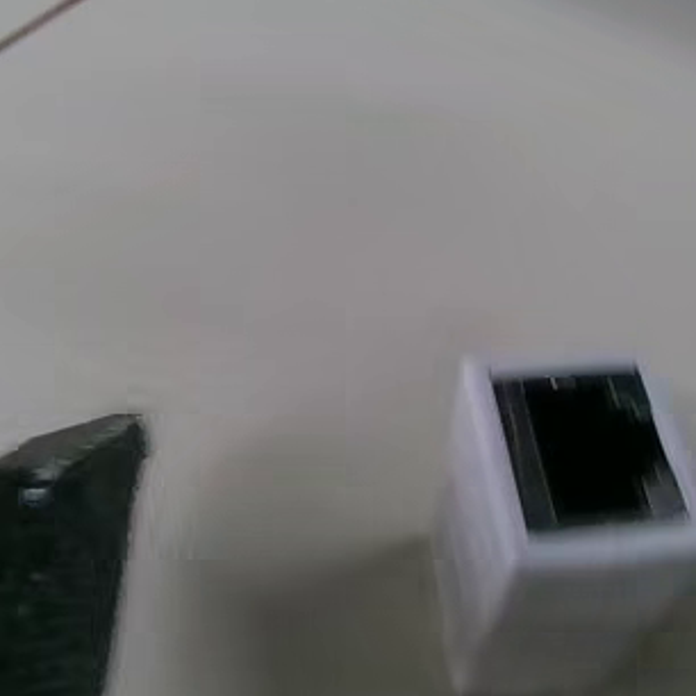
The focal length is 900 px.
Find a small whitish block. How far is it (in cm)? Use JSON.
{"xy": [569, 537], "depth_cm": 8.0}
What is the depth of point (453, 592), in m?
0.094
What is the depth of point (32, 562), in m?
0.068
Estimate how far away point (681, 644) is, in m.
0.096
